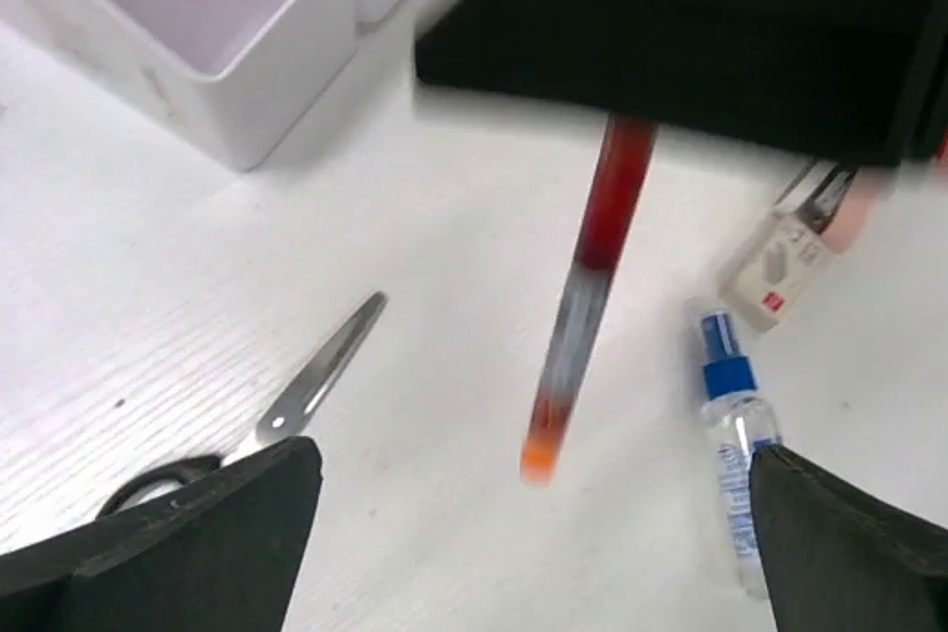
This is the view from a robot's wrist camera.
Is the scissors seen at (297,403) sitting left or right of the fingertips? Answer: Left
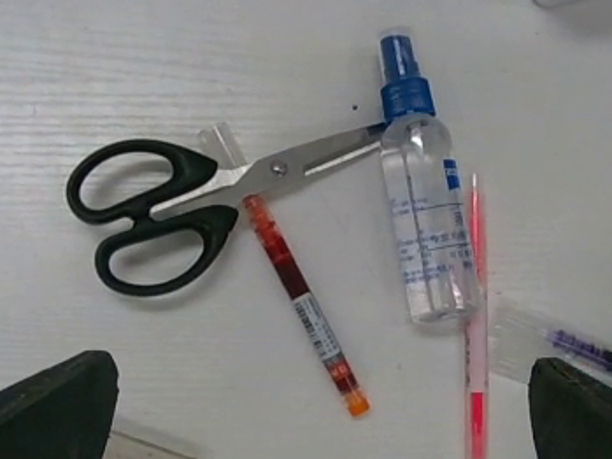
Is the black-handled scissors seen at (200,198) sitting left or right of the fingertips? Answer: Left
